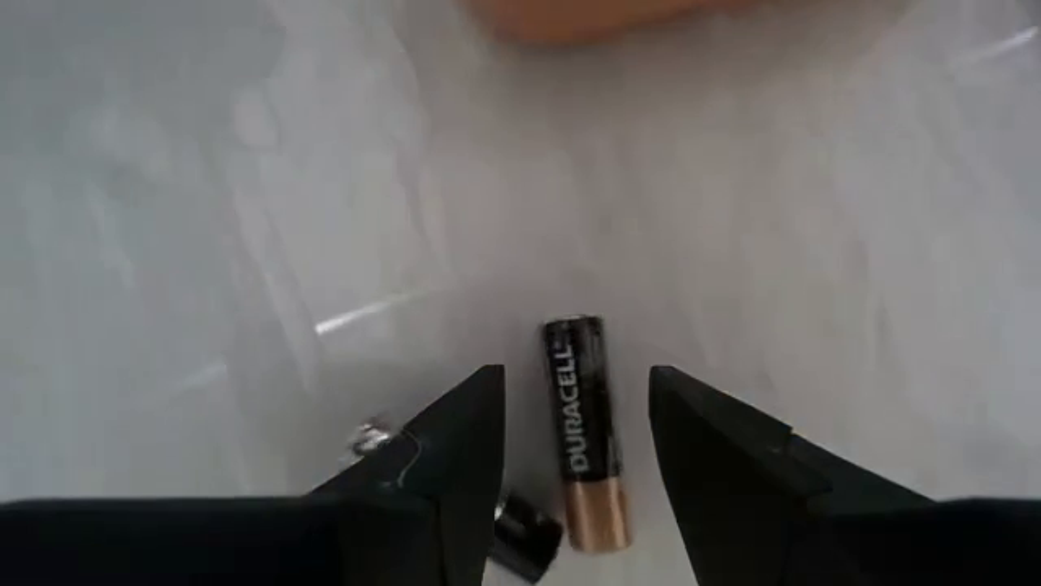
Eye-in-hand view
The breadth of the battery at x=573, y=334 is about 12 mm.
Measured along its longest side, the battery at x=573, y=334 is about 49 mm.
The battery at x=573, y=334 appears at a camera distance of 111 mm.
